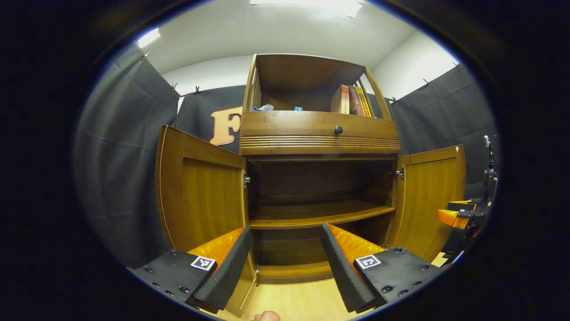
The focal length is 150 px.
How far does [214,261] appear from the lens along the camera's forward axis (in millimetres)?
68

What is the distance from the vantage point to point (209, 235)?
0.621ft

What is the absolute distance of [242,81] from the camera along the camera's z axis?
1174 mm

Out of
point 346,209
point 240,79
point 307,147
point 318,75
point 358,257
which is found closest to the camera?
point 358,257

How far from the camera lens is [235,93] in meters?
1.049

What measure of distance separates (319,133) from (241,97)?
0.932 meters

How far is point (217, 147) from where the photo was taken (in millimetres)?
239

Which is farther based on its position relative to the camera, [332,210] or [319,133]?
[332,210]

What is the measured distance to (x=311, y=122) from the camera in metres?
0.416

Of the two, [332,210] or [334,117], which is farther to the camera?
[332,210]

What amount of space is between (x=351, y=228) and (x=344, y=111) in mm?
782

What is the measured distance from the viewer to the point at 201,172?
196 mm

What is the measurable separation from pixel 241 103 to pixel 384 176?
1.103 meters

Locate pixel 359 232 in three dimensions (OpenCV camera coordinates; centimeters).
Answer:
(44.6, 47.7, 66.9)

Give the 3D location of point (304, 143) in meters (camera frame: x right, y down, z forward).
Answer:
(0.059, -0.062, 0.402)

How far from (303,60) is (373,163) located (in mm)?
701

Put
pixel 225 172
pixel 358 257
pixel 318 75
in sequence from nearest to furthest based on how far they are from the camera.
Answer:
pixel 358 257 < pixel 225 172 < pixel 318 75

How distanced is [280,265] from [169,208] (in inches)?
25.50

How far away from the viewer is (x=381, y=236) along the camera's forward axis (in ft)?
1.477

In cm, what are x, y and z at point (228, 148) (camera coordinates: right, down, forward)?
(-38.0, -10.7, 91.7)

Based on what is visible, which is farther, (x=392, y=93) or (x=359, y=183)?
(x=392, y=93)

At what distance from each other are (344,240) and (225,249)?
10.5 centimetres

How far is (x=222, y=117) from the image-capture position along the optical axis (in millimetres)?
967
